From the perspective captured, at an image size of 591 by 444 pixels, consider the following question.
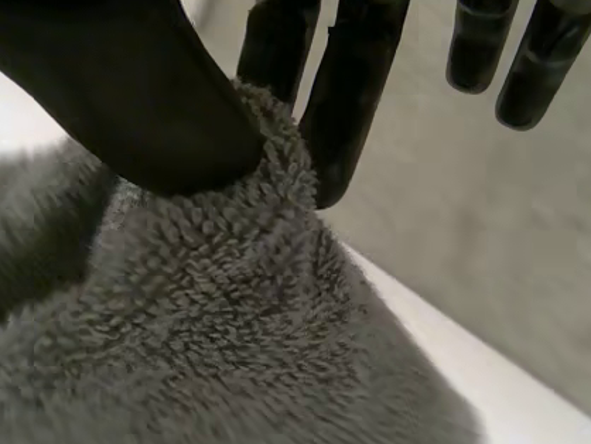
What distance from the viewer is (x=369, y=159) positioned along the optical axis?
2.501ft

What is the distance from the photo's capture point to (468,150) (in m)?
0.678

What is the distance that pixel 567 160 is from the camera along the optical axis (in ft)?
2.000

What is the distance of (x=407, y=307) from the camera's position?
2.090 ft

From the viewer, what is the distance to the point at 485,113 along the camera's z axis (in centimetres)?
67.0

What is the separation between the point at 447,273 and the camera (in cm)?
68.1

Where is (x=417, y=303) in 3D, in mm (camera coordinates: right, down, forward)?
(147, 98, 665)

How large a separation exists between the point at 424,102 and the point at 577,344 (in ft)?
1.122

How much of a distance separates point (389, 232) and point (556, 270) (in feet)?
0.693

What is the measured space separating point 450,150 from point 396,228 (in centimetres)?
11.9

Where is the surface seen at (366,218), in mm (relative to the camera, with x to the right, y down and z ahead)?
(97, -4, 756)

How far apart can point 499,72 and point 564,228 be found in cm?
19.8

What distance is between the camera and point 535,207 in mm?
626

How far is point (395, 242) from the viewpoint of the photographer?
72.7 cm

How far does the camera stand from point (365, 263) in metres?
0.727

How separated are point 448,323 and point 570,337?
13.0cm

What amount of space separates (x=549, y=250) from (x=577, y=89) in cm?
17.9

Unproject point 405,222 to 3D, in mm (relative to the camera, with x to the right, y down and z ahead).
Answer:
(142, 1, 721)
